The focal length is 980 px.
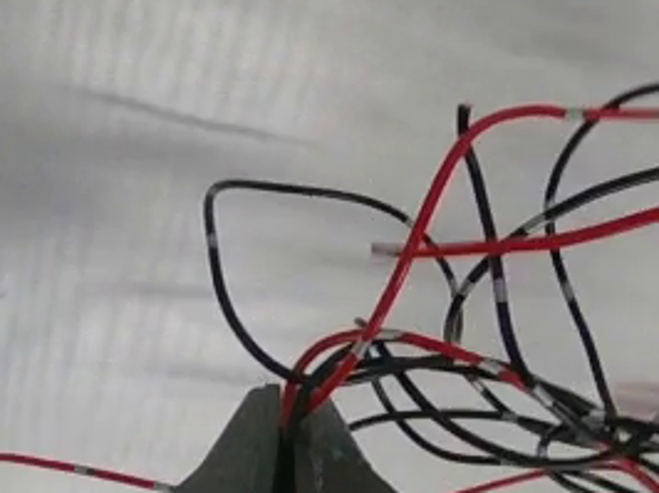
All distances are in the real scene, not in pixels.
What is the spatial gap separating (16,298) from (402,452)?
101 millimetres

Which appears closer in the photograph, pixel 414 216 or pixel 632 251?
pixel 414 216

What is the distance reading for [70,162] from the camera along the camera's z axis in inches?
6.98

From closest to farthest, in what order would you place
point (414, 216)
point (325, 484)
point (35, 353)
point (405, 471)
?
point (325, 484), point (35, 353), point (414, 216), point (405, 471)

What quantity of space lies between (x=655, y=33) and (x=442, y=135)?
0.183ft

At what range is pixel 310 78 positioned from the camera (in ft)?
0.626

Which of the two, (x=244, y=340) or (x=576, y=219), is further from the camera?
(x=576, y=219)

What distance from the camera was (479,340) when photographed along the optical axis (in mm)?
231

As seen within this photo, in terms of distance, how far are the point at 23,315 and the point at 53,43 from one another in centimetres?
5.2

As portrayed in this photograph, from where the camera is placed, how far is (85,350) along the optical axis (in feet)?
0.628

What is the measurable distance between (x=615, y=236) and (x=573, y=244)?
12 millimetres

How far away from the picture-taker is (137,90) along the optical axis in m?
0.178

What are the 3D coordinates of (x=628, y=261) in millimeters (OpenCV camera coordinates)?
(72, 4, 241)

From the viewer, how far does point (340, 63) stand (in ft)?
0.630

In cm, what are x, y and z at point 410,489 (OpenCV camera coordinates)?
(1.8, 6.0, 23.9)

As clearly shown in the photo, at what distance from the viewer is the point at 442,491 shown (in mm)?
243

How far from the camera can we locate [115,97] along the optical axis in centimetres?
17.7

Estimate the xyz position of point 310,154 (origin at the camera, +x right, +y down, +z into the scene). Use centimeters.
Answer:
(-0.5, -1.8, 19.6)

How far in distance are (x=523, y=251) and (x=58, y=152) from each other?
0.109 m

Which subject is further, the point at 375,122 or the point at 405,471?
the point at 405,471

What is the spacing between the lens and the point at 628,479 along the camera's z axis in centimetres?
27.0

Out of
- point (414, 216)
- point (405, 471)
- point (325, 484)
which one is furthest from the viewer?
point (405, 471)

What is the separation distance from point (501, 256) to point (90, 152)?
0.321 ft
